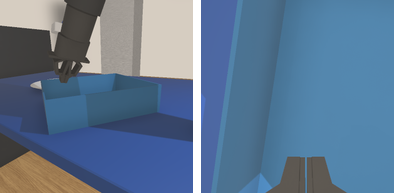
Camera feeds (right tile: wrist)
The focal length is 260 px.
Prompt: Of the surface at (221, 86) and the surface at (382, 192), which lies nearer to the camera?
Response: the surface at (382, 192)

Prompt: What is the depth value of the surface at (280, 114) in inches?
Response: 8.4 inches

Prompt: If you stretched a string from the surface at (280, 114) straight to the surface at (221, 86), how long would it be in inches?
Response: 2.4 inches

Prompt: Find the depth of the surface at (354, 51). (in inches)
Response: 7.8 inches

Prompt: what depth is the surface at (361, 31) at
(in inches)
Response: 7.7 inches

